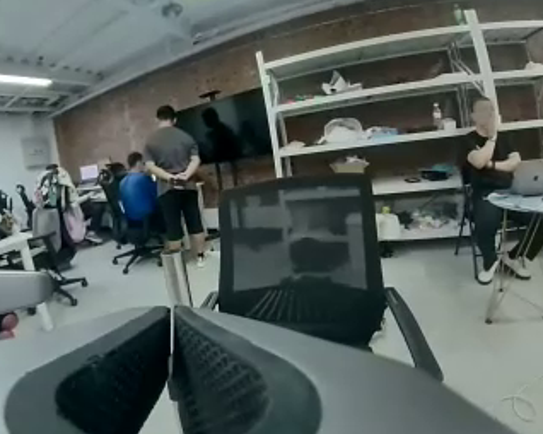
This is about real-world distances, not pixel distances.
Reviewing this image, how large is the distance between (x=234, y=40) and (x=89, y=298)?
11.436 feet

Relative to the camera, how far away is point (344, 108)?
289.0 centimetres

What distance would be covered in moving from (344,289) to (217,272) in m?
1.882

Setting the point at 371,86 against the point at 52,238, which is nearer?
the point at 52,238

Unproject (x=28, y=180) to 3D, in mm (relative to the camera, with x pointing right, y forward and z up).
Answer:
(-4657, 3511, 610)

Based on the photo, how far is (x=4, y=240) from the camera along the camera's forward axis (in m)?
1.091

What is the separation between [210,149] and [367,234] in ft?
8.162

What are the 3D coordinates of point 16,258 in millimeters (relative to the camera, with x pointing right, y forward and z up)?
(-2112, 1505, -458)

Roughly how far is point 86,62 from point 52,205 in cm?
281.3

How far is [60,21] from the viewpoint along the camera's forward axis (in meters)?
1.699

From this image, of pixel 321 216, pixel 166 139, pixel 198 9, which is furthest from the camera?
pixel 198 9

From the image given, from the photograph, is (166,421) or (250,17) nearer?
(166,421)

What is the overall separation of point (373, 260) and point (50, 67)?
14.900 feet

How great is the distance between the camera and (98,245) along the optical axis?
3.346 m

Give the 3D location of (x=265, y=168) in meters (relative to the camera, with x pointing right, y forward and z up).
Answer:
(-0.059, 3.213, 0.591)

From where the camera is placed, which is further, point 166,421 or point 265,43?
point 265,43

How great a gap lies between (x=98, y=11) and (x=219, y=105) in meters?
1.798

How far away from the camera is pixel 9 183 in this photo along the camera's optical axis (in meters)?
3.125

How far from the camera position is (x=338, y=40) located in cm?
270.8

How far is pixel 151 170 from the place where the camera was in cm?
215.7

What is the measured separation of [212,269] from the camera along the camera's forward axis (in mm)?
2572

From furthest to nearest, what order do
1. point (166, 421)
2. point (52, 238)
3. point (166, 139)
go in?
point (166, 139) > point (52, 238) > point (166, 421)

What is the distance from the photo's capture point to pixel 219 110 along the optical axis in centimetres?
278.2
